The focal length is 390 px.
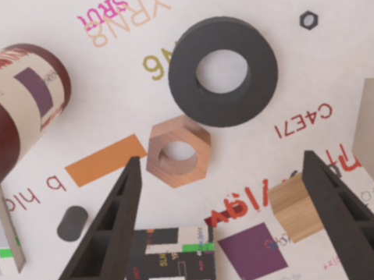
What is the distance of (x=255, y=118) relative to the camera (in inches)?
10.03

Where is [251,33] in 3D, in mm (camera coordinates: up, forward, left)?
(59, 212, -36)

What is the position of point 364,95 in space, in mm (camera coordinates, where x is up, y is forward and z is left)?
(28, 242, -111)

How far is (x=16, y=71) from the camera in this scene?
0.647ft

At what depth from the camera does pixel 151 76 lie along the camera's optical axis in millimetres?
244

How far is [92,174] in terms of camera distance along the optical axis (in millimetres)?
276

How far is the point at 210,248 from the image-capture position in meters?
0.270

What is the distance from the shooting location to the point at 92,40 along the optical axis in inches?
9.28

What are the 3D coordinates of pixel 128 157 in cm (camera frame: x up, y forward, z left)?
(-1.2, 27.0, 4.0)

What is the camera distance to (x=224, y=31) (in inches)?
8.36

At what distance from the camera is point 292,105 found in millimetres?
250

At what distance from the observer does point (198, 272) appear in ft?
0.906
